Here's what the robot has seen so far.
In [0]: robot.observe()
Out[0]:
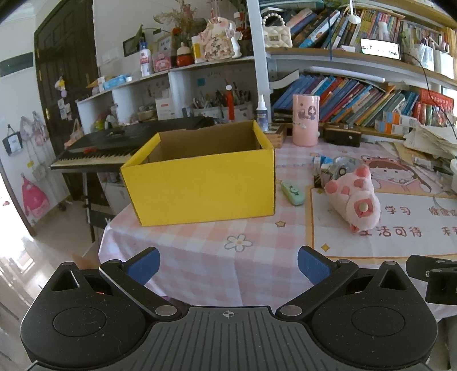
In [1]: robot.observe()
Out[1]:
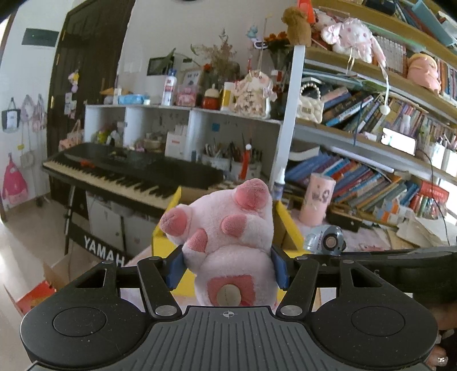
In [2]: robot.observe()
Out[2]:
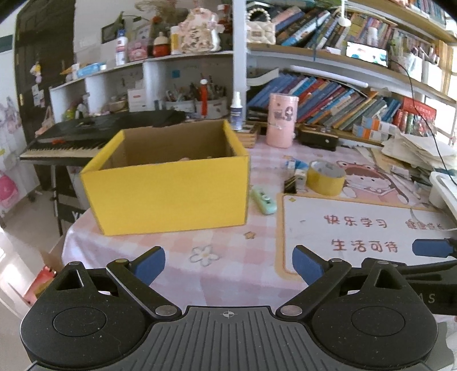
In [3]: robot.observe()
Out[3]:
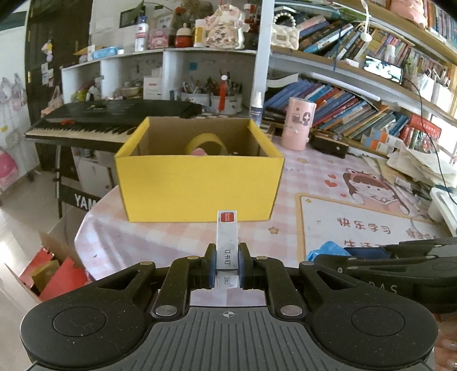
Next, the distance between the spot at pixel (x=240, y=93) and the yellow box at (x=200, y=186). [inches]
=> 30.8
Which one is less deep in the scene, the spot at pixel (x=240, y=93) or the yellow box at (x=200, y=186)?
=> yellow box at (x=200, y=186)
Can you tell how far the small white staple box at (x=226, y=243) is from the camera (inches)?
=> 5.0
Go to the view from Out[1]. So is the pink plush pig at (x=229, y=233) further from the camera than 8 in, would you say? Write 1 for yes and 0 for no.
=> 0
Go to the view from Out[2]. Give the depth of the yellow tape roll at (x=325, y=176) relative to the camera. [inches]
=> 16.0
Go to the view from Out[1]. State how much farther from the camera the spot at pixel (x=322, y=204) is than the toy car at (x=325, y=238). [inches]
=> 18.2
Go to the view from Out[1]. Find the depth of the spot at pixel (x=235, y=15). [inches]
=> 33.8
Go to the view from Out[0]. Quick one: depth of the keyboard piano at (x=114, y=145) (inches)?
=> 33.1
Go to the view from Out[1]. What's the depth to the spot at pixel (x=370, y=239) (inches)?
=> 25.3
